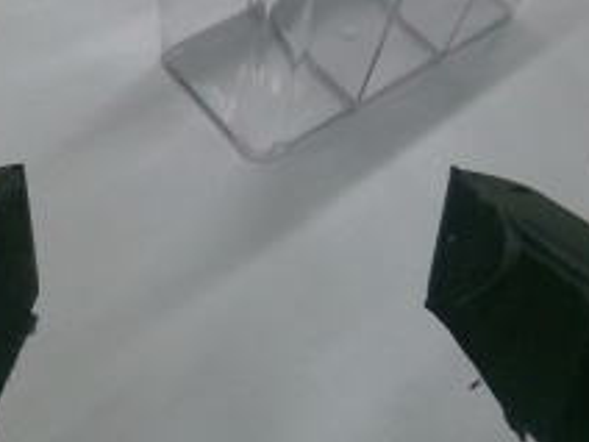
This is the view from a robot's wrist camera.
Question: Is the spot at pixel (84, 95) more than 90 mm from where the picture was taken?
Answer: yep

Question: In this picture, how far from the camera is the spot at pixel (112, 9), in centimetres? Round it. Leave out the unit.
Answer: 22

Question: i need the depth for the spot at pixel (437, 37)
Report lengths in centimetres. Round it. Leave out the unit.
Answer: 23

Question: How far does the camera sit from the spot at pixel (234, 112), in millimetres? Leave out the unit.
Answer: 205

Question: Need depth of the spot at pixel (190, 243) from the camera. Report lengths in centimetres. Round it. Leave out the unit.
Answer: 18

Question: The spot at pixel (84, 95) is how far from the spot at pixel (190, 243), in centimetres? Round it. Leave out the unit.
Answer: 7

